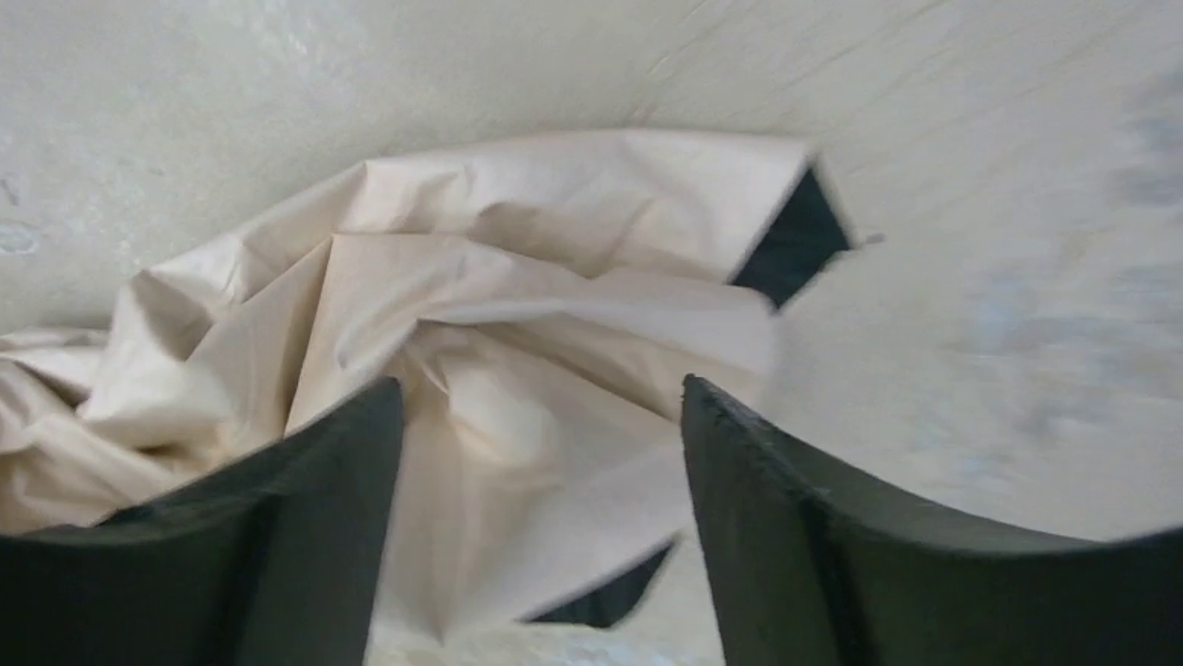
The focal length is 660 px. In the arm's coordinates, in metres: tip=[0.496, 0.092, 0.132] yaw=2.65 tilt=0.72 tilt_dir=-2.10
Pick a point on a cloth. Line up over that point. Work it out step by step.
Cloth: pixel (502, 288)
Where the gripper would land: (537, 375)
Gap right in the picture ≈ -0.011 m
Gap up in the picture ≈ 0.028 m
Picture right, in the arm's axes = (cos(yaw), sin(yaw)) = (cos(2.65), sin(2.65)) = (-0.882, 0.472)
Picture up, in the arm's axes = (-sin(yaw), cos(yaw)) = (-0.472, -0.882)
Move = gap right · picture right + gap up · picture up = -0.011 · (-0.882, 0.472) + 0.028 · (-0.472, -0.882) = (-0.004, -0.030) m
Goal = tip + move = (0.496, 0.092) + (-0.004, -0.030) = (0.492, 0.062) m
Distance to move = √((-0.004)² + (-0.030)²) = 0.030 m
Lined up before moving (within 0.02 m)? 0.030 ≥ 0.02, so no
